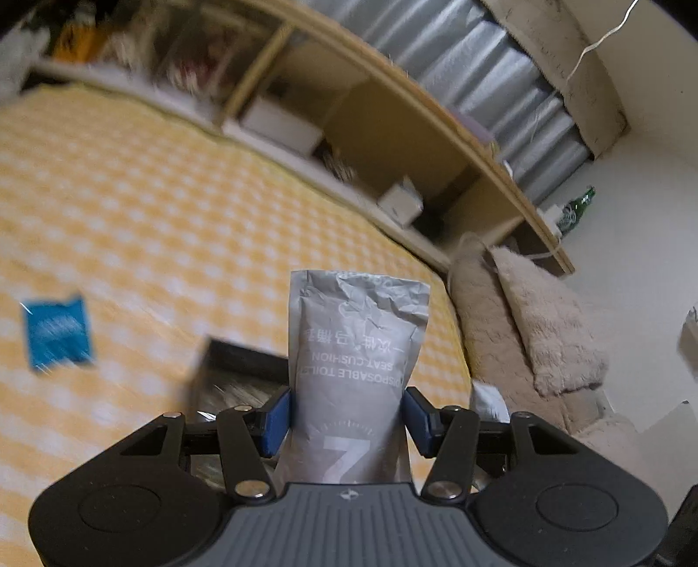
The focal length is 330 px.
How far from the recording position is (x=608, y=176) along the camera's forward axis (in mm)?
815

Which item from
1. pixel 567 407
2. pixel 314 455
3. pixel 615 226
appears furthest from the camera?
pixel 615 226

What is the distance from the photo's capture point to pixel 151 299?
285 mm

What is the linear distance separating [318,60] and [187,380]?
635 mm

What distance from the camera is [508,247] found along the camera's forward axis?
928 mm

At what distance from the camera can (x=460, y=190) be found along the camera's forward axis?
92.8 centimetres

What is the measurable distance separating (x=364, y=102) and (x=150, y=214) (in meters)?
0.63

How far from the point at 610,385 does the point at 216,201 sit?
39.75 inches

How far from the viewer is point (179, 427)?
0.08 meters

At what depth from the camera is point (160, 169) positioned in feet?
1.25

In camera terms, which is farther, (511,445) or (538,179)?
(538,179)

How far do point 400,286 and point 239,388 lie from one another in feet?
0.62

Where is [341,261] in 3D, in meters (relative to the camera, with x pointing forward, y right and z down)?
(0.549, -0.012, -0.098)

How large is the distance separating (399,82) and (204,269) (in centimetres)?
47.1

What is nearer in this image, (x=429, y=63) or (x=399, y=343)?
(x=399, y=343)

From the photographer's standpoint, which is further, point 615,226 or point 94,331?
point 615,226

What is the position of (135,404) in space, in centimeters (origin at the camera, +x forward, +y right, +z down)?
(22.3, -17.9, 7.2)

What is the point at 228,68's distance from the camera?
45.7cm

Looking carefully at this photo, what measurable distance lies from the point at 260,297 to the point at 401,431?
0.964ft

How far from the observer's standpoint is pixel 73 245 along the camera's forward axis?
23.9 cm

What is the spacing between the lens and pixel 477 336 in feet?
2.14

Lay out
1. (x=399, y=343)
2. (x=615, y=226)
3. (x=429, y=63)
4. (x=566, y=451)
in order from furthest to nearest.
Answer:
(x=615, y=226)
(x=429, y=63)
(x=399, y=343)
(x=566, y=451)

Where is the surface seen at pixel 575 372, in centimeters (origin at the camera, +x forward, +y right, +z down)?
(57.0, 48.9, 11.7)
